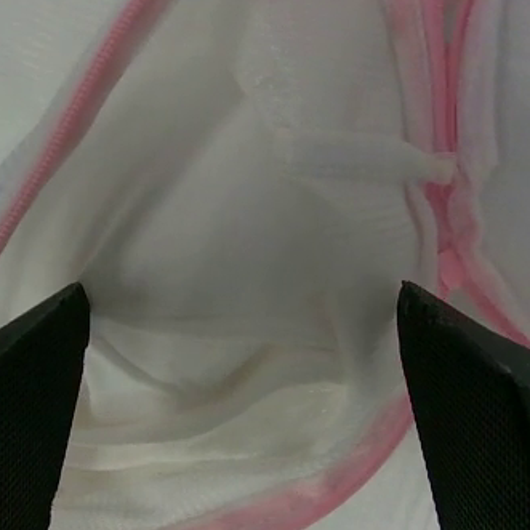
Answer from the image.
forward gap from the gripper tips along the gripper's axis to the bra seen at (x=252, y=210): 2 centimeters
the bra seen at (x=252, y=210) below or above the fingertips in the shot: above
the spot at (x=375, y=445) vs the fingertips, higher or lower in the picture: lower
